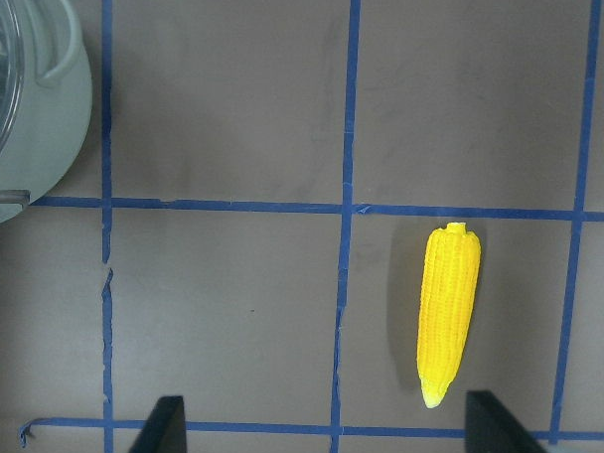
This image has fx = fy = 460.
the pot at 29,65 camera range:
329 mm
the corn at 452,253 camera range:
432 mm
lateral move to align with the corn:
Right: 139 mm
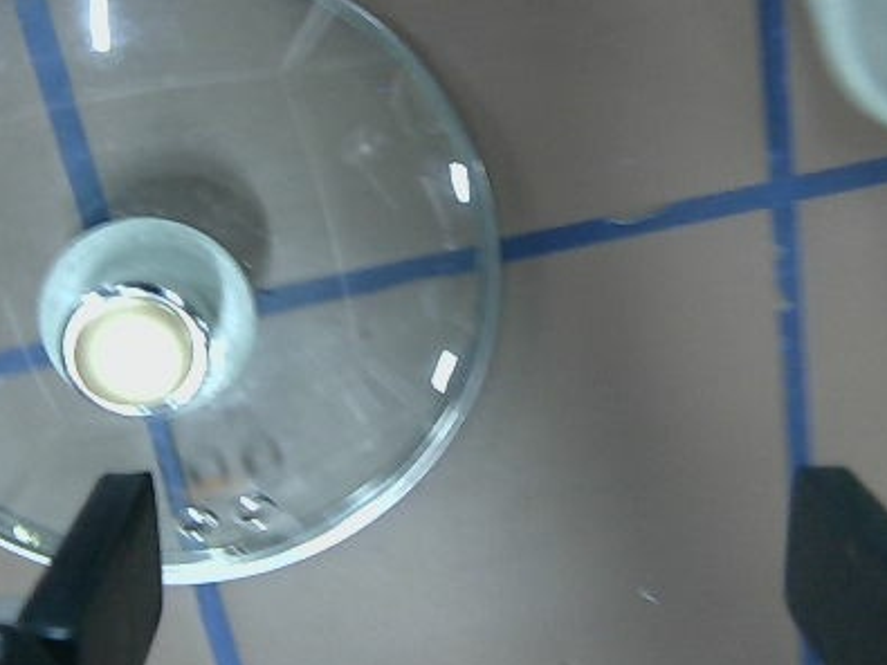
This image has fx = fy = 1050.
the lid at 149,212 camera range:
361 mm
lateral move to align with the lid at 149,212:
Left: 101 mm
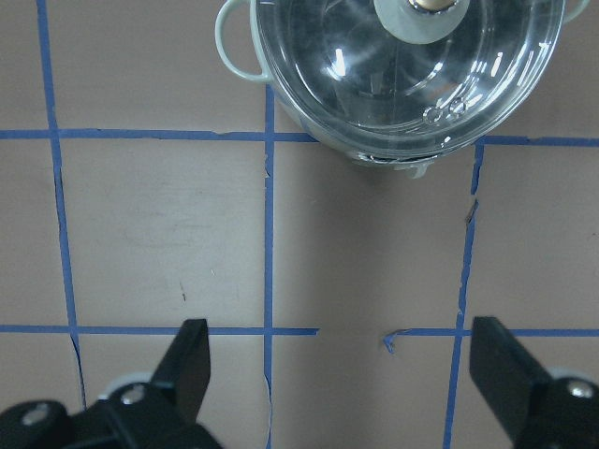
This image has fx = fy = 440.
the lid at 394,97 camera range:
436 mm
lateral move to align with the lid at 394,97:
Right: 69 mm
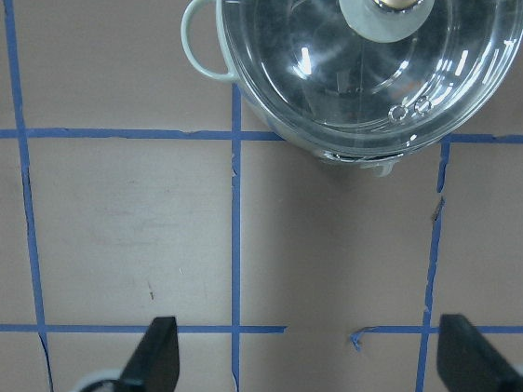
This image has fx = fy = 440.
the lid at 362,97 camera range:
437 mm
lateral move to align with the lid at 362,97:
Right: 69 mm
